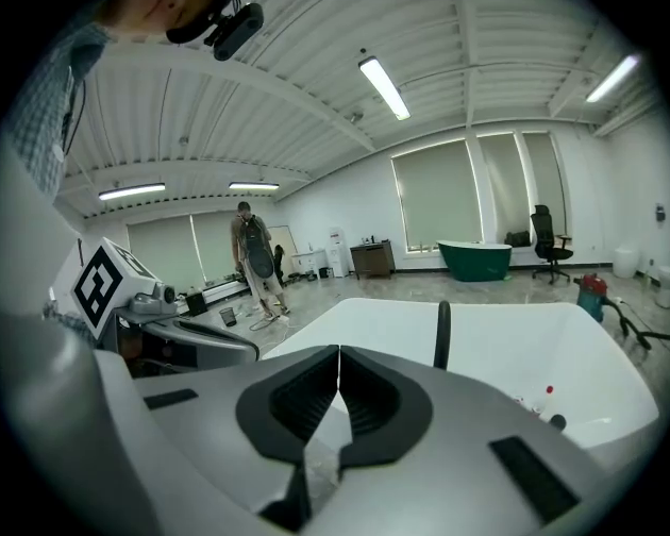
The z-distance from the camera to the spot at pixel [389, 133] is 2.474 m.
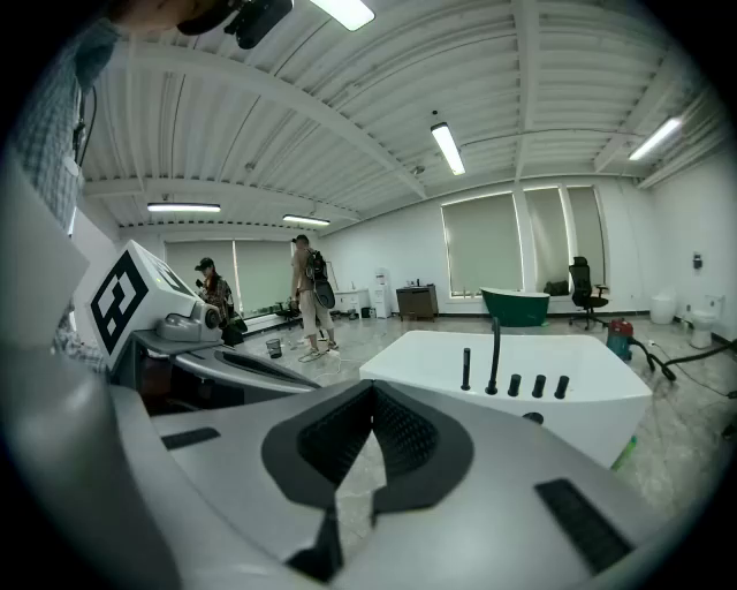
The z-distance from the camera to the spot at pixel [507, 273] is 3.079 m.
